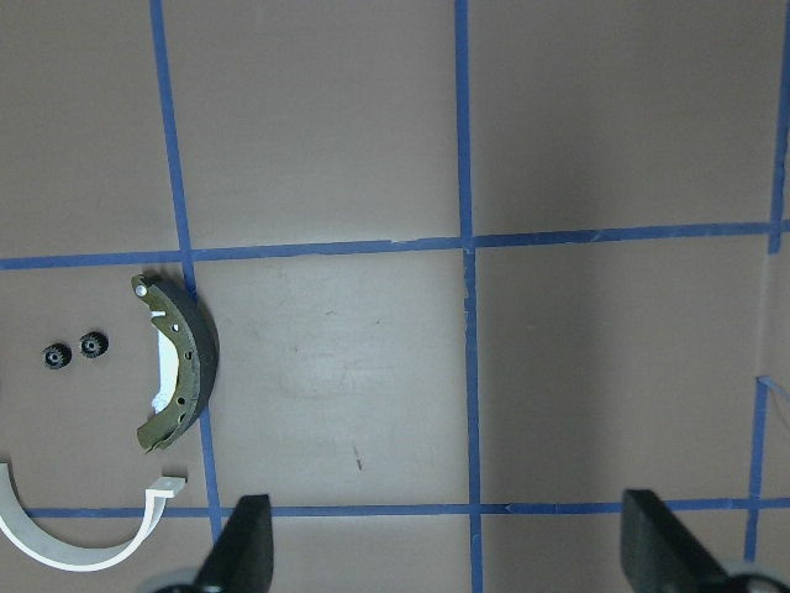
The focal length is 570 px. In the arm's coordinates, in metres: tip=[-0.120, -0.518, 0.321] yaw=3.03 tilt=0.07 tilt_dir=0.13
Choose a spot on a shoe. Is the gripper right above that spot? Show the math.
Shoe: at (185, 372)
Going straight down, the gripper lands at: (440, 316)
Offset right in the image ~ -0.217 m
Offset up in the image ~ -0.043 m
Image right, in the arm's axes = (cos(yaw), sin(yaw)) = (cos(3.03), sin(3.03)) = (-0.994, 0.111)
Image up, in the arm's axes = (-sin(yaw), cos(yaw)) = (-0.111, -0.994)
Move = offset right * image right + offset up * image up = -0.217 * (-0.994, 0.111) + (-0.043) * (-0.111, -0.994) = (0.220, 0.019) m
New position = tip + move = (-0.120, -0.518) + (0.220, 0.019) = (0.100, -0.499) m
Distance to move = sqrt(0.220**2 + 0.019**2) = 0.221 m
Lined up (within 0.02 m)? 0.221 >= 0.02, so no
